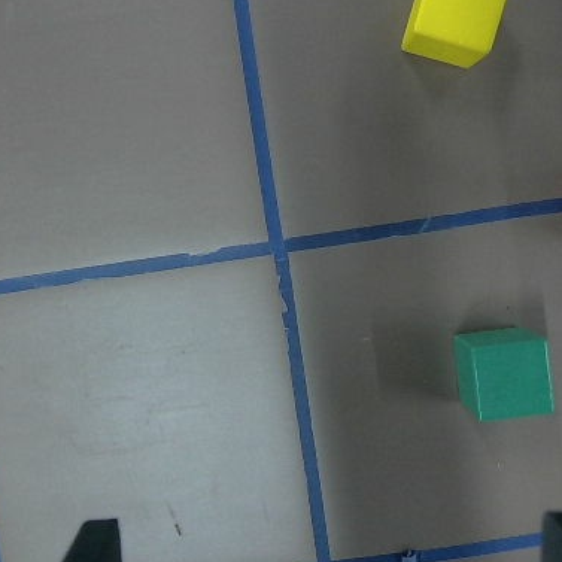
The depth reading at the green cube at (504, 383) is 44 cm.
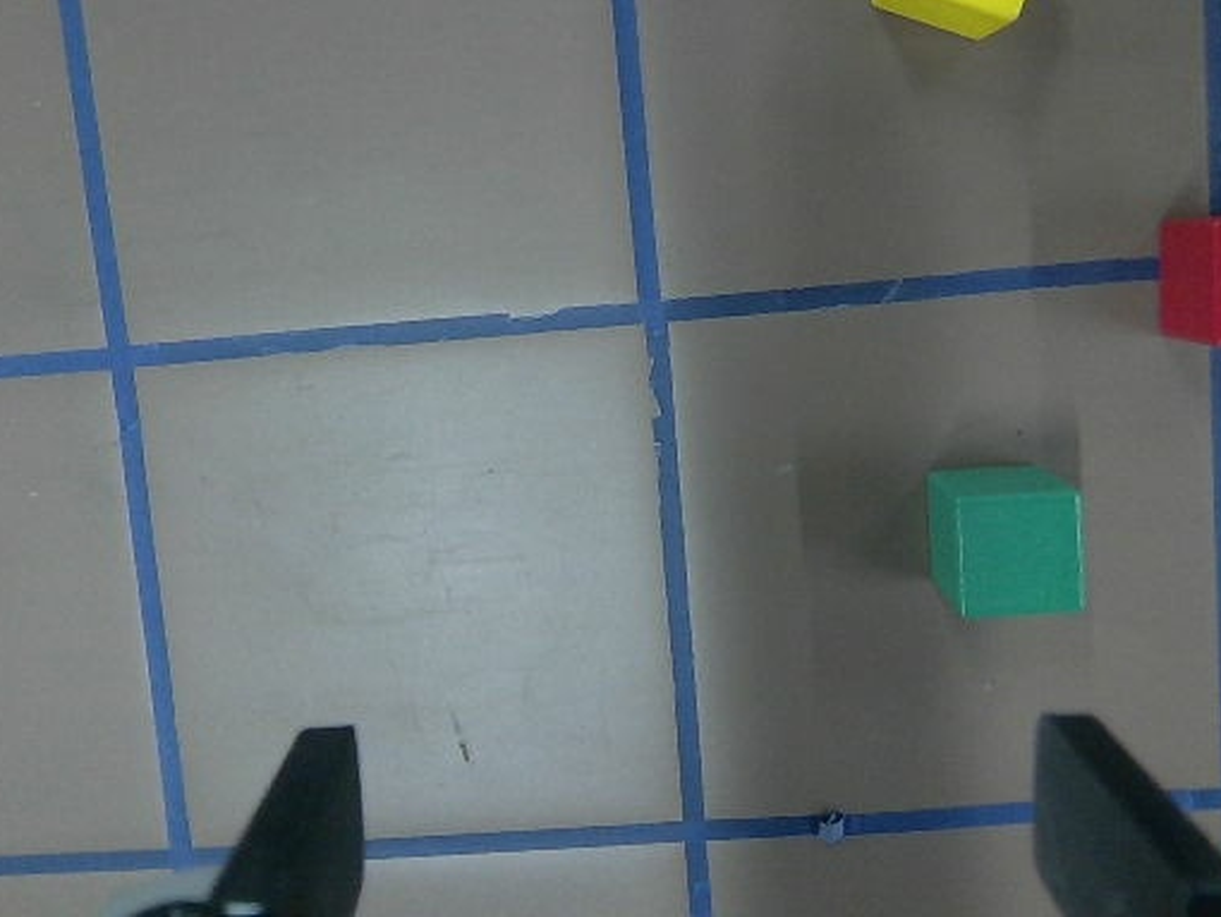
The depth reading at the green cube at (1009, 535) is 44 cm.
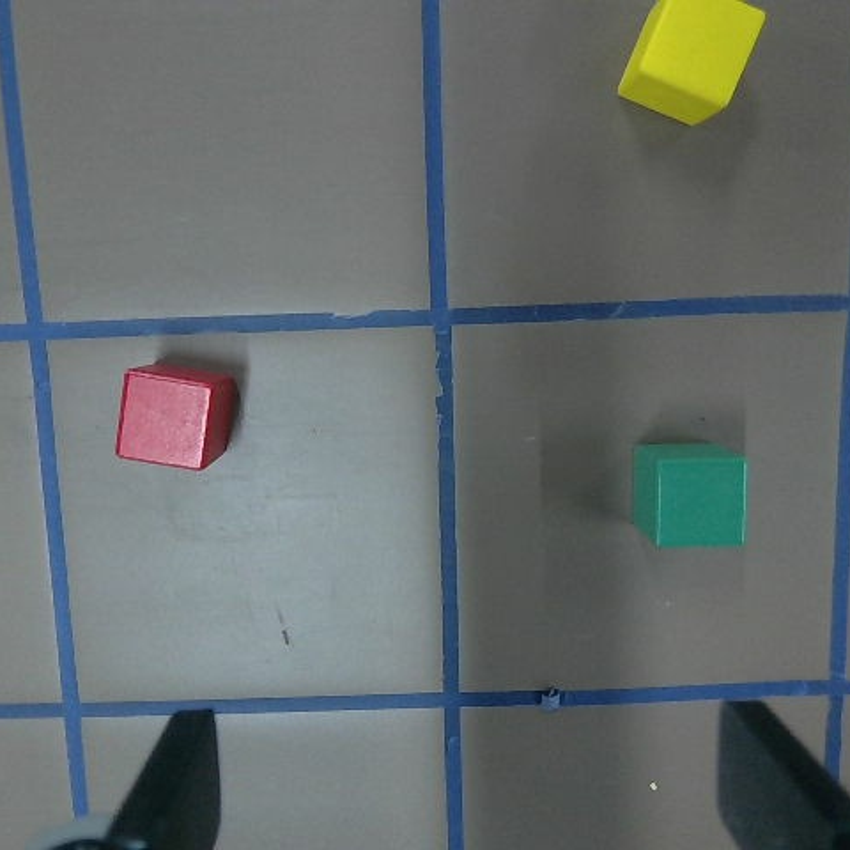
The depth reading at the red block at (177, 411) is 44 cm.
